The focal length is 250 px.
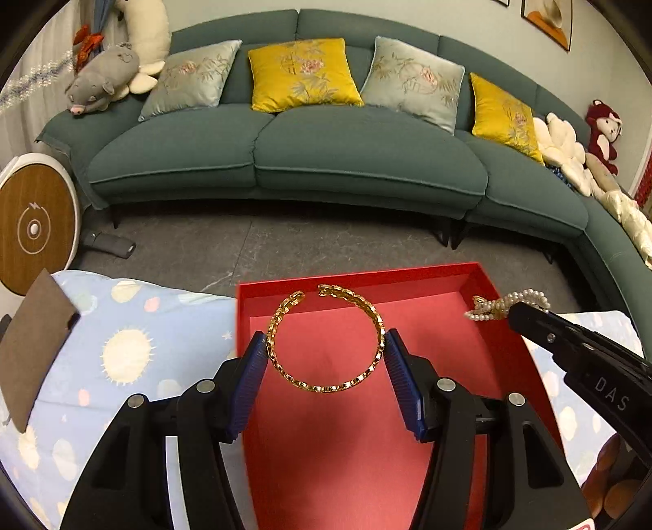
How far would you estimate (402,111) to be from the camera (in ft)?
2.685

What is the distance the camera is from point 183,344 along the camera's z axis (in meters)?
0.198

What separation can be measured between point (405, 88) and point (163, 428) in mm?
1108

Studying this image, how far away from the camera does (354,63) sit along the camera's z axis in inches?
31.63

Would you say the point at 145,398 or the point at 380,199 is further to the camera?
the point at 380,199

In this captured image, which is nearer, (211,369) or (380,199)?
(211,369)

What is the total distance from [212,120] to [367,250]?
0.696 m

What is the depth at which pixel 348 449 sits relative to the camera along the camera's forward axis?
0.513 feet

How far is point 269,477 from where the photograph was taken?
0.135 m

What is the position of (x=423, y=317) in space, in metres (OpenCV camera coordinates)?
(0.096, 0.044, 0.240)

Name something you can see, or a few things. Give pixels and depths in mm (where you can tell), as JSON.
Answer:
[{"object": "long teal sofa", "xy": [326, 155], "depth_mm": 604}, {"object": "cream plush", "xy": [150, 32]}, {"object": "grey pig toy", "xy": [102, 82]}]

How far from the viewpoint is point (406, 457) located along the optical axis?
0.501 ft

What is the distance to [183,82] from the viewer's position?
2.207ft

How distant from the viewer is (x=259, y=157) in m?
0.608

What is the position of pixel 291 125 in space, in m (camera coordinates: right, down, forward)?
(-0.104, -0.434, 0.642)

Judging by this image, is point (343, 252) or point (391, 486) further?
point (343, 252)

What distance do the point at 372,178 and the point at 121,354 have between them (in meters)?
0.644

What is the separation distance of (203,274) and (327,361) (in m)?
0.663
